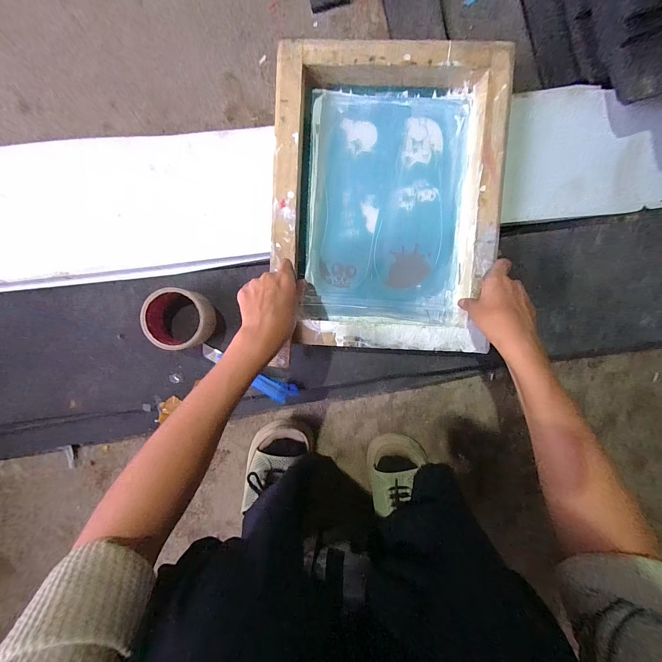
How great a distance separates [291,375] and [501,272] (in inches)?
12.47

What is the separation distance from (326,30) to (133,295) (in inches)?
21.36

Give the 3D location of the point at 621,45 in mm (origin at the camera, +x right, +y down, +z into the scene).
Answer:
(375, -369, 372)

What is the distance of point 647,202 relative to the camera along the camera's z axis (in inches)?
17.38

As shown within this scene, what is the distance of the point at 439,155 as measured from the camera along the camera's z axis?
426 mm

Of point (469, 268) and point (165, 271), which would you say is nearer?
point (469, 268)

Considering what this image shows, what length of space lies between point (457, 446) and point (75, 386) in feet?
2.114

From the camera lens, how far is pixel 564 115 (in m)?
0.424

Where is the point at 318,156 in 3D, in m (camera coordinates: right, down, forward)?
(-0.018, -0.264, 0.435)

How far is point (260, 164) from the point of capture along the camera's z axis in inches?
18.61

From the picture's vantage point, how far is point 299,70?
0.392 meters

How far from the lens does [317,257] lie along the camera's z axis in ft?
1.451

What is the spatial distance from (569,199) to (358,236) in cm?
32.1

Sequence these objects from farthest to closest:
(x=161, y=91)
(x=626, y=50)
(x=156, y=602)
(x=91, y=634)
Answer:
(x=161, y=91)
(x=626, y=50)
(x=156, y=602)
(x=91, y=634)

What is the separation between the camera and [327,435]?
20.42 inches

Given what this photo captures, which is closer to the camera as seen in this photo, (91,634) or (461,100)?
(91,634)

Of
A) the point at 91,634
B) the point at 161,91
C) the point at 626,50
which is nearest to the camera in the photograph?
the point at 91,634

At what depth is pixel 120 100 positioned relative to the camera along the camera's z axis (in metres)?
0.482

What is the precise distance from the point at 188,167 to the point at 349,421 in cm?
49.3

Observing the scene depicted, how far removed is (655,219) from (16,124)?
1.034 meters

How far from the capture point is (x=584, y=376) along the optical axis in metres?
0.504

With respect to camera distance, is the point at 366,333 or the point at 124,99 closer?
the point at 366,333

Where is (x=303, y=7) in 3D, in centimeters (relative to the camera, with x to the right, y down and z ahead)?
(-4.5, -53.7, 47.8)
